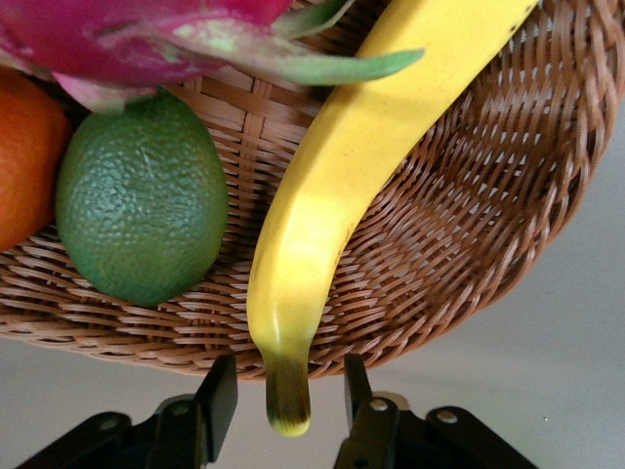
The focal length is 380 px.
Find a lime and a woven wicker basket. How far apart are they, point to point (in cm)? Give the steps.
Lime: pixel (142, 201), depth ≈ 12.6 cm
Woven wicker basket: pixel (469, 195), depth ≈ 17.1 cm
Gap across the image ≈ 12.8 cm
Depth gap = 17.1 - 12.6 = 4.5 cm
Straight-line distance = √(gap across the image² + depth gap²) = √(12.8² + 4.5²) = 13.6 cm
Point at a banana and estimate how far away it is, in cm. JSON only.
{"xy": [343, 187], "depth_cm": 14.8}
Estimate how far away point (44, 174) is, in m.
0.13
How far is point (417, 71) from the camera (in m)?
0.12
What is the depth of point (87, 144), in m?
0.12
